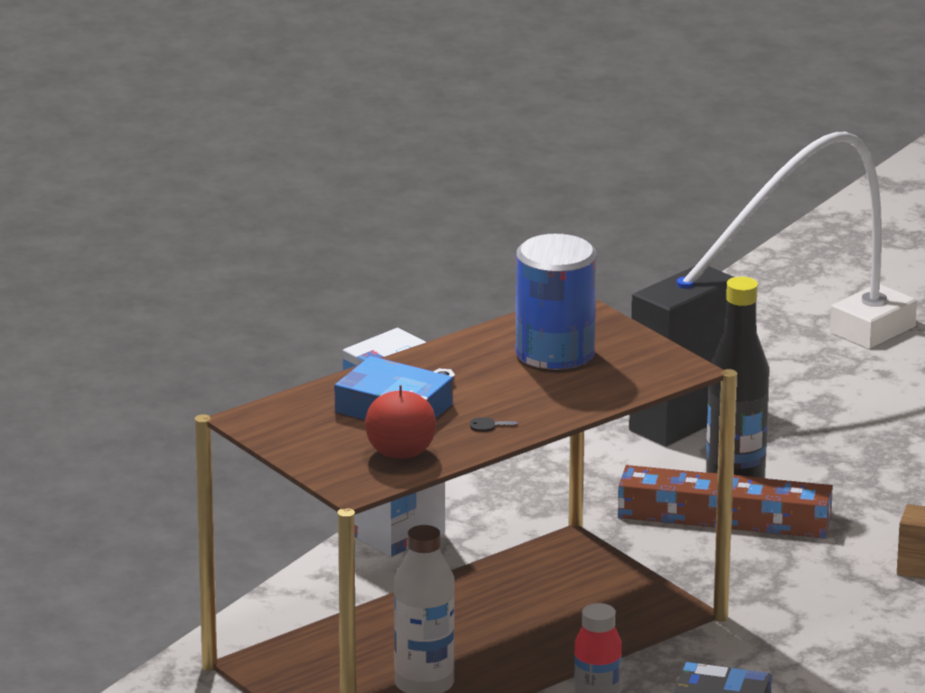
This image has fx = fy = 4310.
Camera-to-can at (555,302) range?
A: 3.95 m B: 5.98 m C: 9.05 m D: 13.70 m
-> A: 3.95 m
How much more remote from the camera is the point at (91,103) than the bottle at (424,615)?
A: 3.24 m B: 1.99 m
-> A: 3.24 m
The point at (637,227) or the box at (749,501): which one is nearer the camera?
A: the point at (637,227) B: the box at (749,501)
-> B: the box at (749,501)
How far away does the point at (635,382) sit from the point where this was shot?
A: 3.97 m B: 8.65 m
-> A: 3.97 m
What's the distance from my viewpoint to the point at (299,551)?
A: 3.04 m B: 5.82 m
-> B: 5.82 m
